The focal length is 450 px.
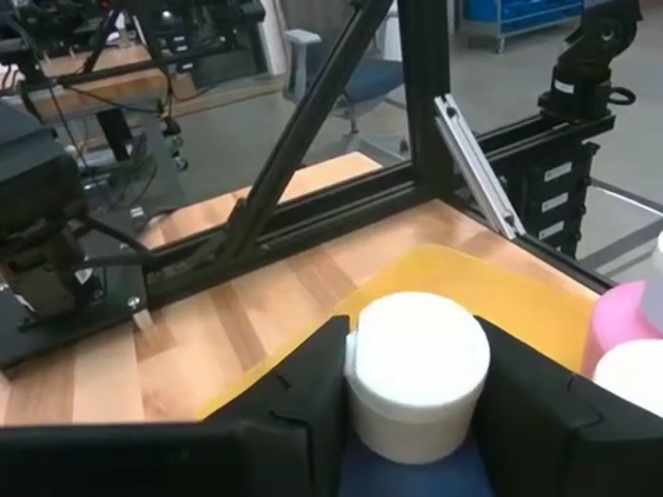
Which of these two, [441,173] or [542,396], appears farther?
[441,173]

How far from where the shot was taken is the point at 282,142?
1.295ft

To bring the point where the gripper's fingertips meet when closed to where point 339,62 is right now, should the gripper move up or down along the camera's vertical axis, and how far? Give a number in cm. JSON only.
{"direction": "up", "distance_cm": 17.6}

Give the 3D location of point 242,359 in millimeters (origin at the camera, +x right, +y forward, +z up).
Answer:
(-64, 333, -81)

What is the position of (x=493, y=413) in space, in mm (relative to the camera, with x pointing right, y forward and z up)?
(31, 83, -32)

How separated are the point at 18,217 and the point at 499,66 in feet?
13.492

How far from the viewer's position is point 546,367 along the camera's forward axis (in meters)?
0.074

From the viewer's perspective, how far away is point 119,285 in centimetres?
39.8

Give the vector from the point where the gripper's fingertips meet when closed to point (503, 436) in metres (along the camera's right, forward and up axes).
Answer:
(0.011, -0.029, -0.015)

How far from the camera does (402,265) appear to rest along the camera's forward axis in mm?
383

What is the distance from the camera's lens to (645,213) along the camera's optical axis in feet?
5.614

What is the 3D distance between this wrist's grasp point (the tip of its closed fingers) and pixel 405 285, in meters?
0.258

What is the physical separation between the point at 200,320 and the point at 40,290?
119 millimetres

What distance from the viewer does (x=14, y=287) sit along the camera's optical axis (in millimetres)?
357

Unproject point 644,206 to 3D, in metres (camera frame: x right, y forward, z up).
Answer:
(1.321, 1.757, 0.179)

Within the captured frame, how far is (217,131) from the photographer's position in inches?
138.06

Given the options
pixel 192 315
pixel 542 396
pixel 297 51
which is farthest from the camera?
pixel 297 51

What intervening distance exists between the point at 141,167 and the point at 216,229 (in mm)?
2240

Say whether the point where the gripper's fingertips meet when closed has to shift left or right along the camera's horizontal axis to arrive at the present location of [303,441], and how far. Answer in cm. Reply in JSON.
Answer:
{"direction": "left", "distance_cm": 2.4}

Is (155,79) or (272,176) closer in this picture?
(272,176)

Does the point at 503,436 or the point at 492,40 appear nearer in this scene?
the point at 503,436

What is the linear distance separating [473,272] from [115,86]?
141.0cm

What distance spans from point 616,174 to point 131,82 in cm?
205.8

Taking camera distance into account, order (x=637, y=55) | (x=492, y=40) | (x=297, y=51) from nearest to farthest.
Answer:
(x=297, y=51)
(x=637, y=55)
(x=492, y=40)

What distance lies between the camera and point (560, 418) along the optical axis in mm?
60

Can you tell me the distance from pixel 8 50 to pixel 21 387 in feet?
4.198

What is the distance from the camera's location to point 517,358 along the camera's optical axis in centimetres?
7.9
